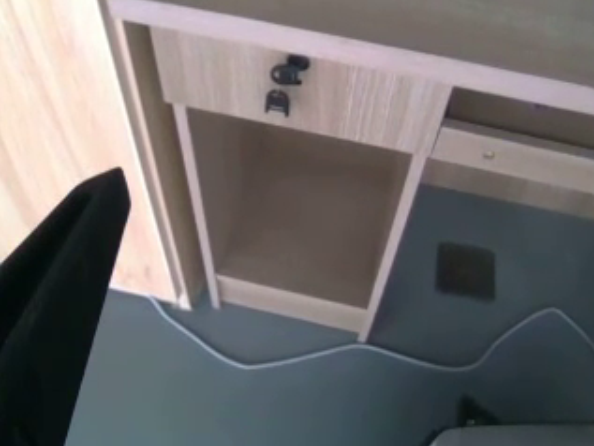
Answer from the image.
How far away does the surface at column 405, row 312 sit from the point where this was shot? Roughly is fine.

112 centimeters from the camera.

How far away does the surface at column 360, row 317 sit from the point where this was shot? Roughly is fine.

102 centimeters from the camera.

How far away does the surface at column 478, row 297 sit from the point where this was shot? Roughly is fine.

115 centimeters from the camera.

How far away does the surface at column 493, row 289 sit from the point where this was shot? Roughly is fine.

115 centimeters from the camera.

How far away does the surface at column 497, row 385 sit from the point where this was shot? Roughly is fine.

106 centimeters from the camera.

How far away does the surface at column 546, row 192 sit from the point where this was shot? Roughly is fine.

123 centimeters from the camera.

